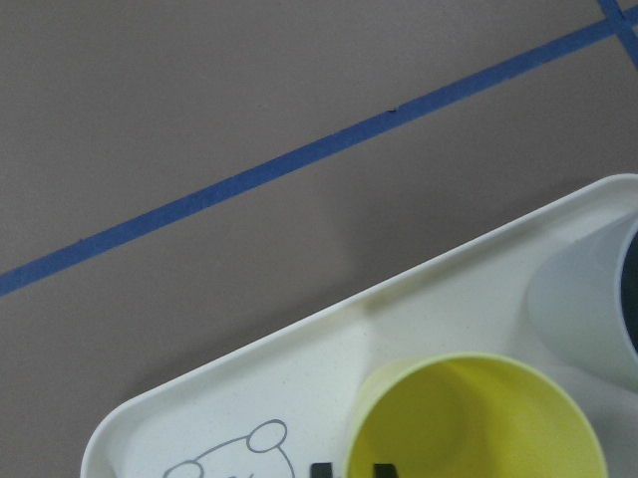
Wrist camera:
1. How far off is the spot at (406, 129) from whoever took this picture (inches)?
9.3 in
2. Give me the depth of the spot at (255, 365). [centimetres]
21.6 cm
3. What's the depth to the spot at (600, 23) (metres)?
0.247 m
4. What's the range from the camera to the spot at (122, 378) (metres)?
0.216 m
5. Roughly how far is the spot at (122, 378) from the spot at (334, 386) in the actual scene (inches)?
3.9 in
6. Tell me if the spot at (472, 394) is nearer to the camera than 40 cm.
yep
